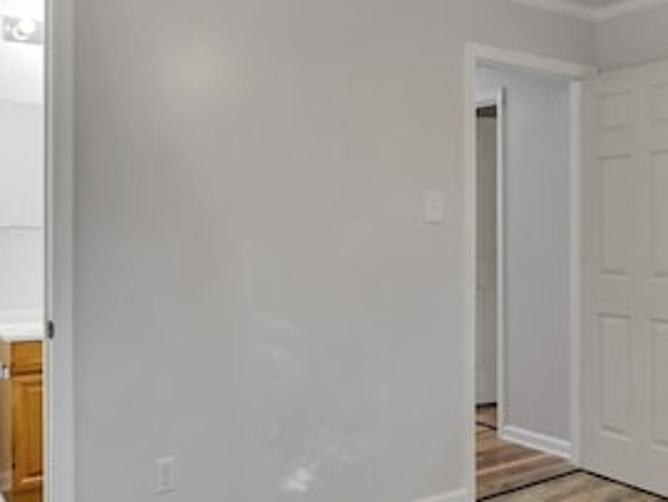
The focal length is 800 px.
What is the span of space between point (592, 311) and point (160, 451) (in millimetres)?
2176

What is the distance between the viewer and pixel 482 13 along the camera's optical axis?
3.57 meters

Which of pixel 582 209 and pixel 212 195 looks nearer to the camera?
pixel 212 195

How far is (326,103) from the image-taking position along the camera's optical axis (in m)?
3.16

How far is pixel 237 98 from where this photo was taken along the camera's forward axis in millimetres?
2972

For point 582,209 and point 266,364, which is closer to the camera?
point 266,364

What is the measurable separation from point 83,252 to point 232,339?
0.60m

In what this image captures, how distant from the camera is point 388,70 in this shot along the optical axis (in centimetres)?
331

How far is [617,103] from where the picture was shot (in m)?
3.68

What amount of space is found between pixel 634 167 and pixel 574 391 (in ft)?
3.96

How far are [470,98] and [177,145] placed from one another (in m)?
1.35

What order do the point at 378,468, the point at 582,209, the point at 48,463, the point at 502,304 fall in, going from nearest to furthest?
the point at 48,463 → the point at 378,468 → the point at 582,209 → the point at 502,304

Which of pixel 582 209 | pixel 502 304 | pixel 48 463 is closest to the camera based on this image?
pixel 48 463

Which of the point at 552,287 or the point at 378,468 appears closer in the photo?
the point at 378,468

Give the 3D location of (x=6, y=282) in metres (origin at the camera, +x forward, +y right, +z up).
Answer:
(4.03, -1.51, -0.14)

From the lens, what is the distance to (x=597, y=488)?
369 centimetres

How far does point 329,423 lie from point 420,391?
0.46 metres

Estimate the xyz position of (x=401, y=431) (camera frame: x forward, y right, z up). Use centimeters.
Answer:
(337, 30, -75)

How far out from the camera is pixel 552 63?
3775 mm

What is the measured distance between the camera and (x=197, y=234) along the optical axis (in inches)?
115

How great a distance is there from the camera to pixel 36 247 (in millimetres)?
4092

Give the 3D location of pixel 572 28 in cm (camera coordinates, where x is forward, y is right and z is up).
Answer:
(387, 121, 112)

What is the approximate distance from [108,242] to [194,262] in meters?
0.30
